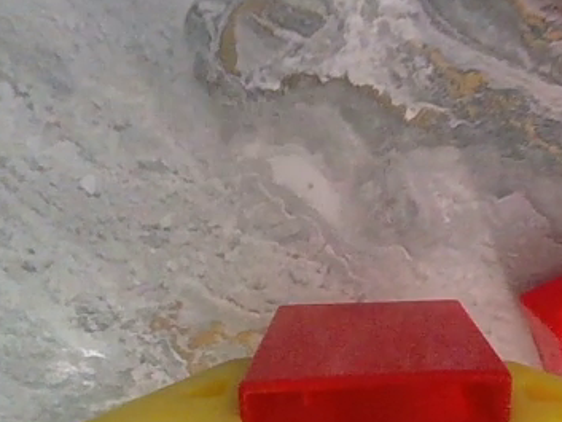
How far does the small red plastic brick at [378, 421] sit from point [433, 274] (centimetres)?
About 5.7cm.
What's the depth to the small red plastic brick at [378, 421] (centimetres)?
About 7.2cm.
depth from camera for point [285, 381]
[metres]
About 0.074m.
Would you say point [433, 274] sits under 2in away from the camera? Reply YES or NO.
NO.
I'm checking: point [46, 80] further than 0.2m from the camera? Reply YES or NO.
NO.
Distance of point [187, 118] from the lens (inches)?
About 4.7in.
